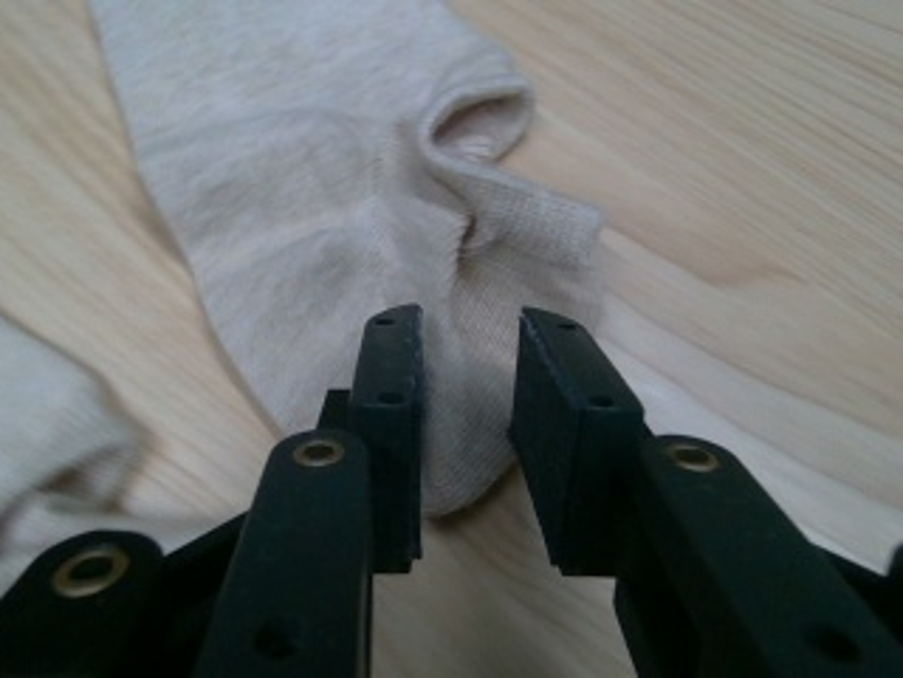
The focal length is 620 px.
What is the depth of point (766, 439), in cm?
11.0
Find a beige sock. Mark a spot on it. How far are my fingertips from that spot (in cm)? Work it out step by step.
Where the fingertips would meet: pixel (468, 374), depth ≈ 11.2 cm
Beige sock: pixel (325, 117), depth ≈ 12.7 cm
Ahead = object depth − fingertip depth = 12.7 − 11.2 = 1.5 cm
Right of the fingertips ≈ -2.8 cm
Down from the fingertips ≈ -5.2 cm
Straight-line distance = √(ahead² + right² + down²) = √(1.5² + (-2.8)² + (-5.2)²) = 6.1 cm
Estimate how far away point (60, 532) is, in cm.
9.3
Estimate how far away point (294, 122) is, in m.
0.125
